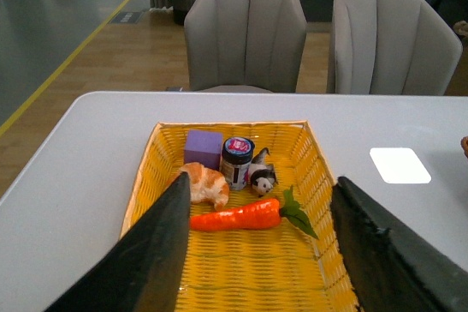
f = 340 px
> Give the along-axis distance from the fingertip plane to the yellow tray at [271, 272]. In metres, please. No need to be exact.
0.19 m along the approach axis.
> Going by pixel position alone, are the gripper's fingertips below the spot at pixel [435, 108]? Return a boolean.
True.
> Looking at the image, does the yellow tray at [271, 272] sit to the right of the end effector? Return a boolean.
True
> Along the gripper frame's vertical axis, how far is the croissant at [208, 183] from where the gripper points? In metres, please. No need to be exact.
It's 0.27 m down in the gripper's frame.
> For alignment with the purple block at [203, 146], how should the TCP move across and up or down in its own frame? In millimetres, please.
Shift 47 mm left and 245 mm down.
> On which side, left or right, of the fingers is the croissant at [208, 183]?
I'd say left.
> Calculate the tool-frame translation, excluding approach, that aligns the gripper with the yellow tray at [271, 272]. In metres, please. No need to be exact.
Shift 0.05 m right and 0.32 m down.
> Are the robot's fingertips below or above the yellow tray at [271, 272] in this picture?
In the picture, the robot's fingertips are above the yellow tray at [271, 272].
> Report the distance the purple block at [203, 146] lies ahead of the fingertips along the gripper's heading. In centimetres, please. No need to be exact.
37 cm along the approach axis.
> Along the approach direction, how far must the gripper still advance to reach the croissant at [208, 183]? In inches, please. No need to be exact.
Approximately 12 in.
